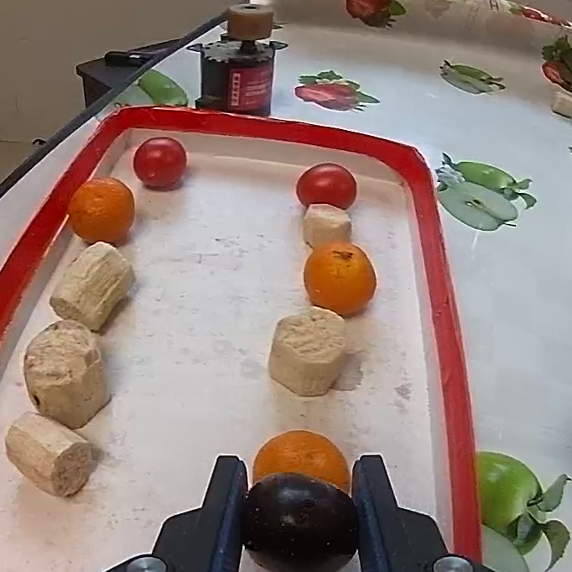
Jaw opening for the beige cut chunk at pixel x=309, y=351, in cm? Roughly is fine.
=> Approximately 3cm
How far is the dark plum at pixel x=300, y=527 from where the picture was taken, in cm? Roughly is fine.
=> Approximately 11cm
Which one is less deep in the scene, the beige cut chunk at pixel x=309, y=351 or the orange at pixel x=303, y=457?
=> The orange
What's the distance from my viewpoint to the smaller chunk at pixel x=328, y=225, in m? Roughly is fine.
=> Approximately 0.27m
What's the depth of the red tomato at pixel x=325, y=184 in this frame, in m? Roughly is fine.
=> Approximately 0.28m
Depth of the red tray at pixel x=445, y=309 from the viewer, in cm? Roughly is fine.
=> Approximately 23cm
